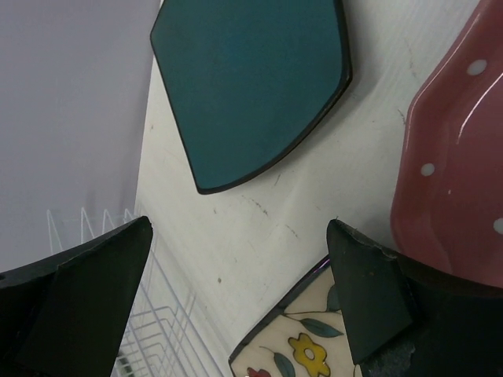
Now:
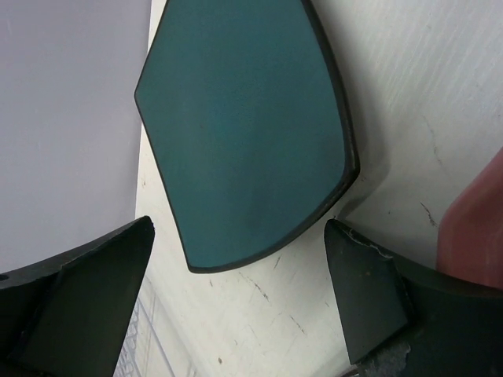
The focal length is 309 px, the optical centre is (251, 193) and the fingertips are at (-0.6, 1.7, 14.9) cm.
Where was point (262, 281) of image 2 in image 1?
[262, 199]
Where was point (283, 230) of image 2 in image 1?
[286, 141]
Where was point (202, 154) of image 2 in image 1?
[216, 87]
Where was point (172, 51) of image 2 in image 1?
out of view
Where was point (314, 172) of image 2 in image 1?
[316, 86]
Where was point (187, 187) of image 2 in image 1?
[200, 118]
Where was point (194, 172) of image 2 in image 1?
[207, 104]
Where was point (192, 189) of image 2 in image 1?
[204, 120]
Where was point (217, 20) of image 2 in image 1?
out of view
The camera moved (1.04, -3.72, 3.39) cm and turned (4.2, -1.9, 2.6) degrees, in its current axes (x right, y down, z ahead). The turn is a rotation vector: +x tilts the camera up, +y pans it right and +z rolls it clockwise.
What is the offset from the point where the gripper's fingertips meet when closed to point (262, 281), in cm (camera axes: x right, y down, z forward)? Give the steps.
Match in image 1: (262, 199)
Lens distortion: small
Without the rotation = (262, 199) rotated by (-4.2, 1.9, -2.6) degrees = (273, 221)
Parallax in y = 221 − 281 = -60 px
Pixels from centre = 221 − 193 = 28 px
Depth = (focal length × move down − pixels from centre × move ahead) / parallax = (309 × (-3.72) − 28 × 3.39) / (-60) = (-1149.48 − 94.92) / (-60) = -1244.4 / (-60) = 20.7 cm
Right of the camera = (x − centre x) × depth / focal length = (262 − 251) × 20.7 / 309 = 0.7 cm
Down from the camera = (y − centre y) × depth / focal length = (281 − 193) × 20.7 / 309 = 5.9 cm
From the fingertips = (right, down, depth) − fingertips = (0.7, 5.9, 20.7) − (-0.6, 1.7, 14.9) = (1.3, 4.2, 5.8) cm
Between the fingers? no
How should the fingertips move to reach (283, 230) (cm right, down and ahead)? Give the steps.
Match in image 1: (286, 141)
Lens distortion: small
Without the rotation = (286, 141) rotated by (-4.2, 1.9, -2.6) degrees = (294, 162)
Parallax in y = 162 − 230 = -68 px
Pixels from centre = 162 − 193 = -31 px
Depth = (focal length × move down − pixels from centre × move ahead) / parallax = (309 × (-3.72) − (-31) × 3.39) / (-68) = (-1149.48 − (-105.09)) / (-68) = -1044.39 / (-68) = 15.4 cm
Right of the camera = (x − centre x) × depth / focal length = (283 − 251) × 15.4 / 309 = 1.6 cm
Down from the camera = (y − centre y) × depth / focal length = (230 − 193) × 15.4 / 309 = 1.8 cm
From the fingertips = (right, down, depth) − fingertips = (1.6, 1.8, 15.4) − (-0.6, 1.7, 14.9) = (2.2, 0.1, 0.5) cm
Between the fingers? maybe
